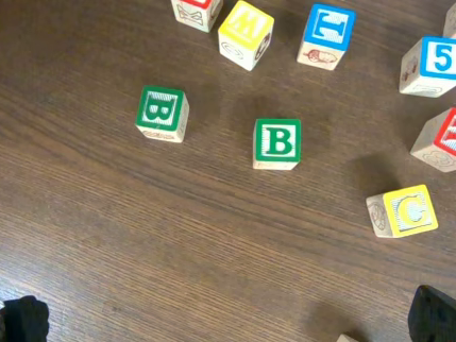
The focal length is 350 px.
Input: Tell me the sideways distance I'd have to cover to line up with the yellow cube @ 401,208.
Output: Right by 12.0 centimeters.
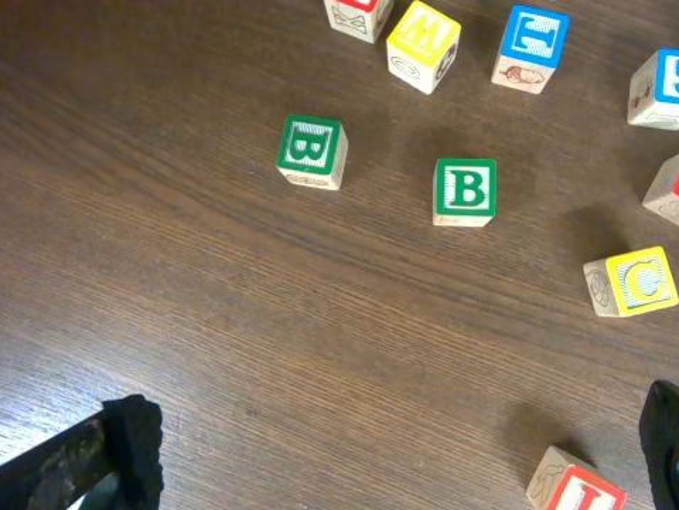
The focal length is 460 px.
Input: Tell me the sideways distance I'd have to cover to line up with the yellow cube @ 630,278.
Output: Right by 12.0 centimeters.
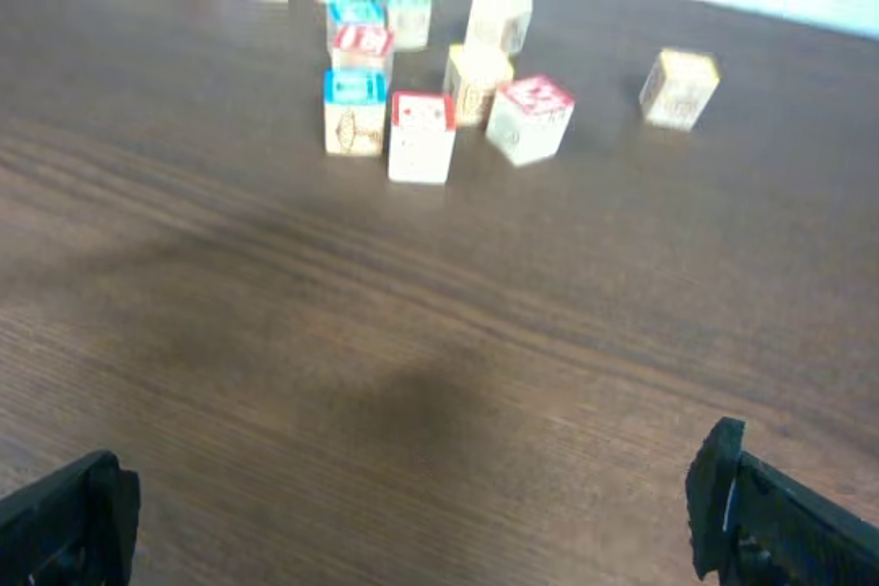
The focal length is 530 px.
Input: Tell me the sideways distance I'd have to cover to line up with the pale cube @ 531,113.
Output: Right by 7.1 centimeters.
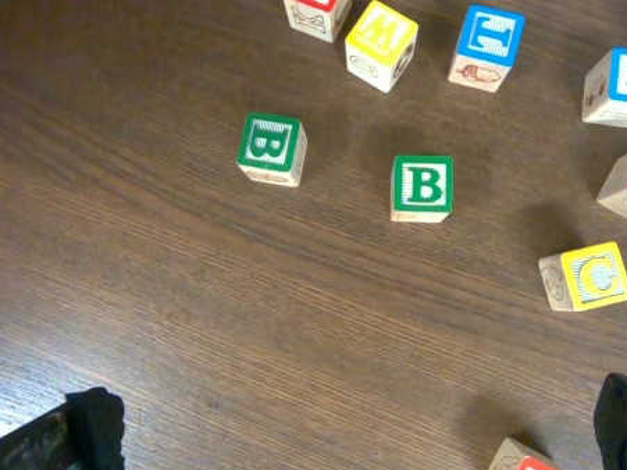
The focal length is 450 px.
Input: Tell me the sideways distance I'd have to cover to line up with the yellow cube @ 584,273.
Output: Right by 12.0 centimeters.
